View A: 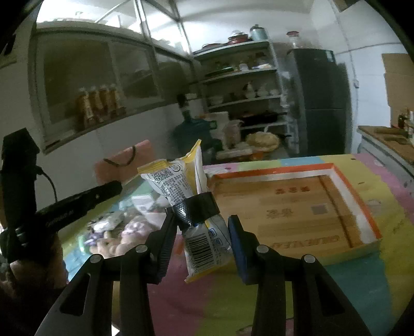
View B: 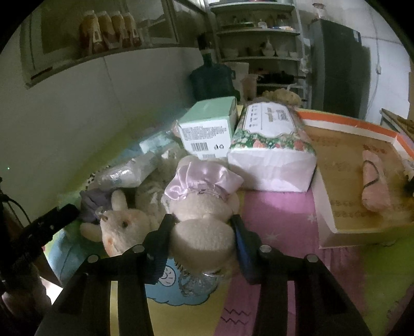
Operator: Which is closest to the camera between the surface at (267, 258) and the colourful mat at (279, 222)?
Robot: surface at (267, 258)
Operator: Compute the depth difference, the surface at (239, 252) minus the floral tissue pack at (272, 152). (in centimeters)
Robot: -3.8
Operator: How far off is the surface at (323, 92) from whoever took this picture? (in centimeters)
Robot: 118.5
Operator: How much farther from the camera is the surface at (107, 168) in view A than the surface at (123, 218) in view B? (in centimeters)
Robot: 5.6
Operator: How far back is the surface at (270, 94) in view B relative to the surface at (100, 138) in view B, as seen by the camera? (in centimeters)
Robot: 74.9
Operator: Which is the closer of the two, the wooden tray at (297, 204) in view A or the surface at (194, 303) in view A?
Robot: surface at (194, 303) in view A
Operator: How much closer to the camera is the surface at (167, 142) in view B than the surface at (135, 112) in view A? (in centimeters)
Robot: 54.3
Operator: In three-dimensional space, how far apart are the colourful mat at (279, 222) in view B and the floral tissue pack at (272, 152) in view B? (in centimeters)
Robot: 6.4
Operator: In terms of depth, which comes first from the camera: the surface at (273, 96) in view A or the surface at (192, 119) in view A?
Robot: surface at (192, 119) in view A
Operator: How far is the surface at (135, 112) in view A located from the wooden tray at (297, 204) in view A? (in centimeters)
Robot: 85.7
